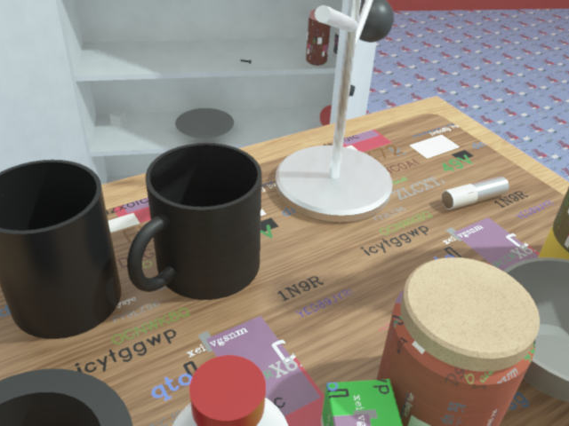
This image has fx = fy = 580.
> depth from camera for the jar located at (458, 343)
300 mm
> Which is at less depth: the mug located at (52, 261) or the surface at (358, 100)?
the mug located at (52, 261)
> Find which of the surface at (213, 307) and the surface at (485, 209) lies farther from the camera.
the surface at (485, 209)
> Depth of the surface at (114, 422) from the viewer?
311 mm
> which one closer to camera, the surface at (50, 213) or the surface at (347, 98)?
the surface at (50, 213)
